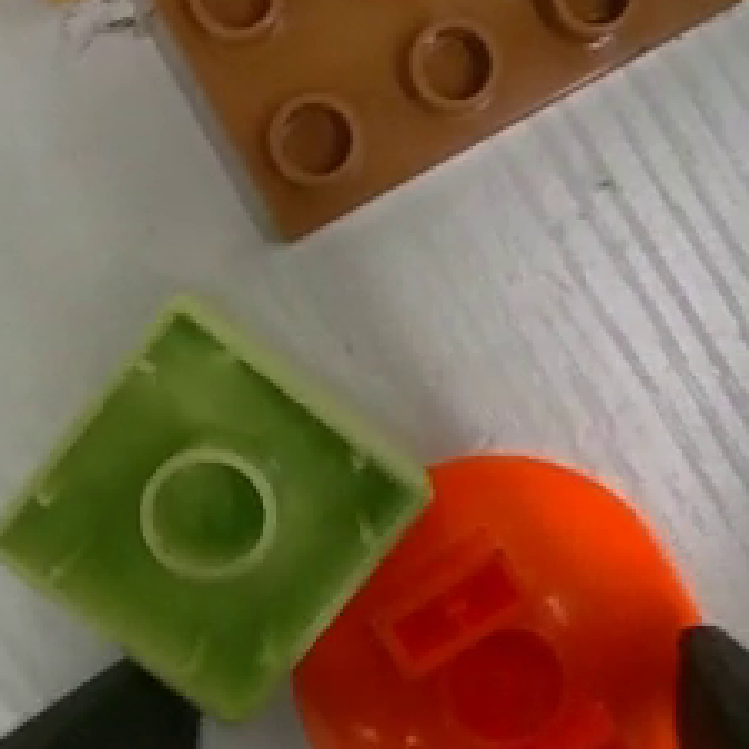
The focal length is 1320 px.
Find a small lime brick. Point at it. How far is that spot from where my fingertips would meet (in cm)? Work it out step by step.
Where the fingertips would meet: at (436, 662), depth ≈ 14.9 cm
Small lime brick: at (214, 507), depth ≈ 13.1 cm
Ahead = object depth − fingertip depth = 13.1 − 14.9 = -1.8 cm
Right of the fingertips ≈ -2.1 cm
Down from the fingertips ≈ -1.8 cm
Total distance = √(ahead² + right² + down²) = √((-1.8)² + (-2.1)² + (-1.8)²) = 3.3 cm
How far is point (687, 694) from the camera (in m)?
0.139
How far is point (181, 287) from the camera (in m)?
0.146
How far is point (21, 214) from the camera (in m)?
0.142
